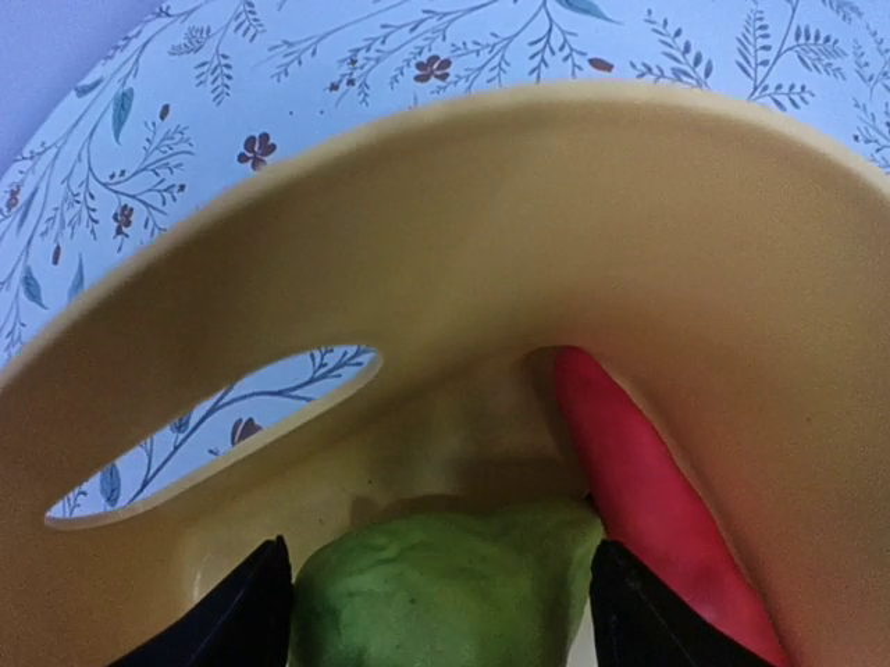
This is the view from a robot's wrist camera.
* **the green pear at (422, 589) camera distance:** 8 cm
